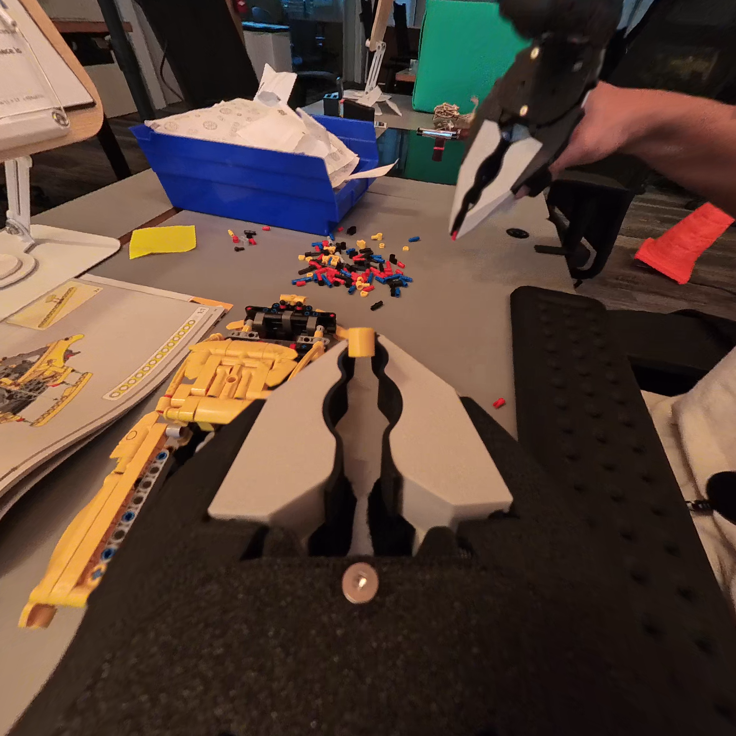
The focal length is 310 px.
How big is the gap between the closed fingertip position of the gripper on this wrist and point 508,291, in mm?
292

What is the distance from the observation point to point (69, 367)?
0.870ft

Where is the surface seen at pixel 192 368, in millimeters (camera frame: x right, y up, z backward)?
(-107, 0, -188)

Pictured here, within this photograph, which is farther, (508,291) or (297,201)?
(297,201)

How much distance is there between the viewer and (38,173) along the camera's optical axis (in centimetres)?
225.6

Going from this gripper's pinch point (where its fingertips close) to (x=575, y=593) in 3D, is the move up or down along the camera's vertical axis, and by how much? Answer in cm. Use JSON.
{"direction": "down", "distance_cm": 5.2}

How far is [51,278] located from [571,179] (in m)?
0.998

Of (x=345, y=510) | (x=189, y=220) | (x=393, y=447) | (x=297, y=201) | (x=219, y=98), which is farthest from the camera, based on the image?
(x=219, y=98)

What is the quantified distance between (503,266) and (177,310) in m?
0.400

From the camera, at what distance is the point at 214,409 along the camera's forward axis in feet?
0.557

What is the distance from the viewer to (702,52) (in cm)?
73.5

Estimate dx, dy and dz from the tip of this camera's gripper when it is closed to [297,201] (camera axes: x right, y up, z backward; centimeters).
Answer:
(-9.5, 21.1, -26.5)

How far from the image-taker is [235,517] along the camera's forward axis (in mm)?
63

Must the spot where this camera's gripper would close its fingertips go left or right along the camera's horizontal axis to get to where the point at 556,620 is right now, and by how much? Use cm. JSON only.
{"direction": "right", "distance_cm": 2.8}

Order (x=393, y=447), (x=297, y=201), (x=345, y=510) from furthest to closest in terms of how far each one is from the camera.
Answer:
(x=297, y=201)
(x=345, y=510)
(x=393, y=447)

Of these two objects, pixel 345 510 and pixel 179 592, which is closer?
pixel 179 592

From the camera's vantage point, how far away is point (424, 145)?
0.815 metres

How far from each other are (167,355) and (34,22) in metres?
0.344

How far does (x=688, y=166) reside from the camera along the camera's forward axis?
309mm

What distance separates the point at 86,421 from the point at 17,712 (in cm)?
14.6

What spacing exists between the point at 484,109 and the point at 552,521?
1.220 feet

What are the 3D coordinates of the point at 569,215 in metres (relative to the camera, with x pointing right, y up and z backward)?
(0.616, 0.465, -0.943)

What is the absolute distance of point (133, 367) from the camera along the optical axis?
269 millimetres

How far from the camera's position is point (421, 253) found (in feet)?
1.405

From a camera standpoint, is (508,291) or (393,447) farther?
(508,291)

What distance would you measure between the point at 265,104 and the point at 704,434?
706 millimetres

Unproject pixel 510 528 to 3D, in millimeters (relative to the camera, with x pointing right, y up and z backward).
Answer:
(28, -32, -62)
